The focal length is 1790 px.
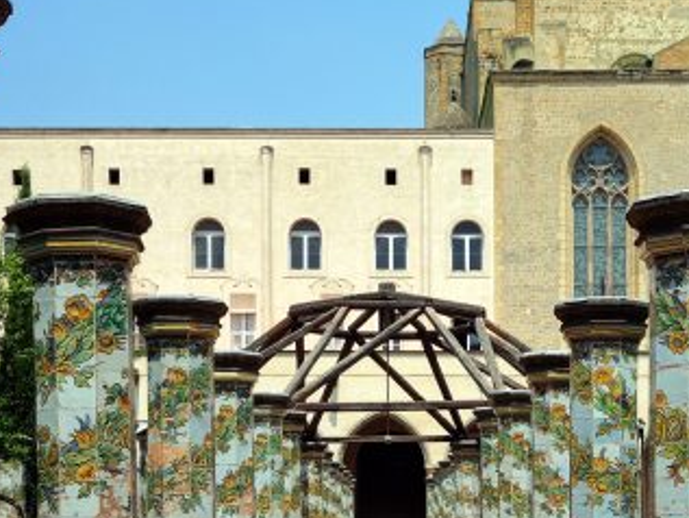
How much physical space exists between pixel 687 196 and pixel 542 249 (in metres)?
35.7

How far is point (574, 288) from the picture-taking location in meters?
47.0

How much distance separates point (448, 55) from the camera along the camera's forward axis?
65785 millimetres

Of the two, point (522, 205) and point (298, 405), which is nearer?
point (298, 405)

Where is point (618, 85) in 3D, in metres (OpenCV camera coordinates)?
(7.22, -4.56, 47.17)

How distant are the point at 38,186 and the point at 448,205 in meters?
10.6

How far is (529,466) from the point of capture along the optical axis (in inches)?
814

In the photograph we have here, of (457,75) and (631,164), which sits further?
(457,75)

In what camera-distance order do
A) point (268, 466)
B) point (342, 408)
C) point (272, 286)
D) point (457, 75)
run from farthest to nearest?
point (457, 75) > point (272, 286) > point (342, 408) > point (268, 466)

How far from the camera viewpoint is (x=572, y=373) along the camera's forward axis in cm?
1468

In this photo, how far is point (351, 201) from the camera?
46.9m

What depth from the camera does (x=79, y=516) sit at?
1116cm

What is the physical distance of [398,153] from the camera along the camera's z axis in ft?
154

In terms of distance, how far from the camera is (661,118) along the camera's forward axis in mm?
46973

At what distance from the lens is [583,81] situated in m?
47.1

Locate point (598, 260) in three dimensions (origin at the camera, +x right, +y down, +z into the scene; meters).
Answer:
(6.68, 0.03, 46.96)

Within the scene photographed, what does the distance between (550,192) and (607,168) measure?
1.80m

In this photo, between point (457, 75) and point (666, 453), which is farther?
point (457, 75)

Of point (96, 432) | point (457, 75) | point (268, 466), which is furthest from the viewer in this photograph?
point (457, 75)

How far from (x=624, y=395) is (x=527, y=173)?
3278 cm

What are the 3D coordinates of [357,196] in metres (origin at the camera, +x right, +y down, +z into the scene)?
(0.34, -1.62, 46.88)

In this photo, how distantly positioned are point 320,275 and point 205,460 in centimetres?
3121

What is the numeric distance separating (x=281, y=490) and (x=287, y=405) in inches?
65.4
